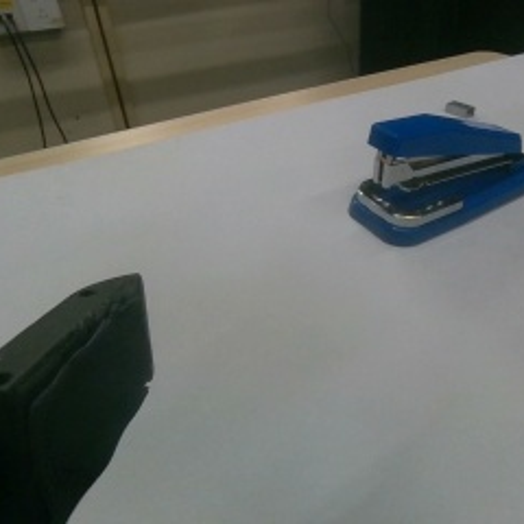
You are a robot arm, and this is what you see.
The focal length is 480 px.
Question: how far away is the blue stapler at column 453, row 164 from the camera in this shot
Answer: The depth is 289 millimetres.

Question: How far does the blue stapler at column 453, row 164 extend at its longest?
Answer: It measures roughly 110 millimetres.

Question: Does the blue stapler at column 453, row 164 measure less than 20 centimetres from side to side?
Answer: Yes.

